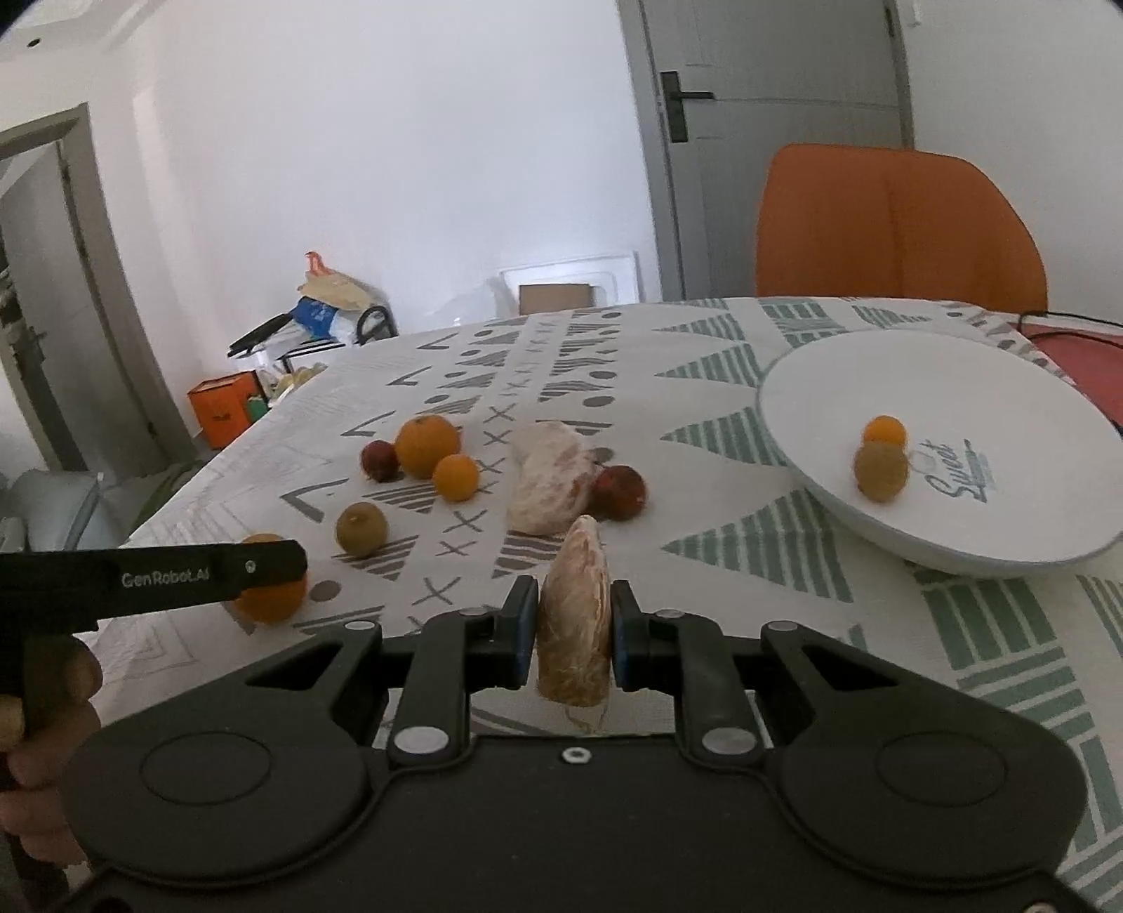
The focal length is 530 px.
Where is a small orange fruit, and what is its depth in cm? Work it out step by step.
Pixel: (427, 439)
Opposite edges: (401, 466), (449, 423)
Size in pixels = sqrt((449 - 401)^2 + (466 - 423)^2) = 64 px
Physical size ≈ 3.8 cm
Distance from the camera = focal length * physical size / size in pixels = 530 * 3.8 / 64 = 31.5 cm
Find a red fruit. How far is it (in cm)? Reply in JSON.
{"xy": [380, 458], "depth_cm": 30.1}
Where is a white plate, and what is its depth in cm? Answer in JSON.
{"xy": [1015, 483], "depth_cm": 19.7}
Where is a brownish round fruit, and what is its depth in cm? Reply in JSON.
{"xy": [360, 527], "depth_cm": 24.3}
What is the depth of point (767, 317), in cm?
42.5
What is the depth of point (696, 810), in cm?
4.4
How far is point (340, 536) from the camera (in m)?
0.244
